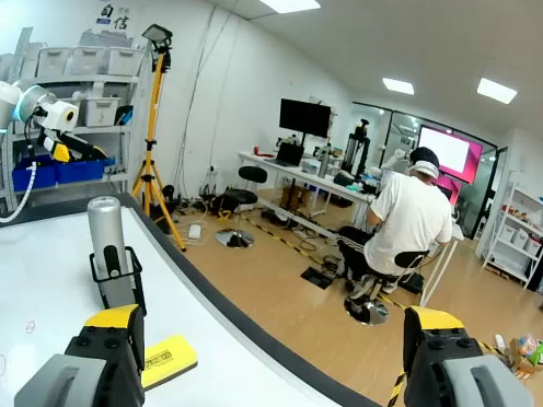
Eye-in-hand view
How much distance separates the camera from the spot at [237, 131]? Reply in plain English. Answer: Around 3.15 metres.
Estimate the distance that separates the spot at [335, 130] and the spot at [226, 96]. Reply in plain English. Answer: Somewhere around 3.13 metres.
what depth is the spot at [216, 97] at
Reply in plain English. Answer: Depth: 2.71 metres.
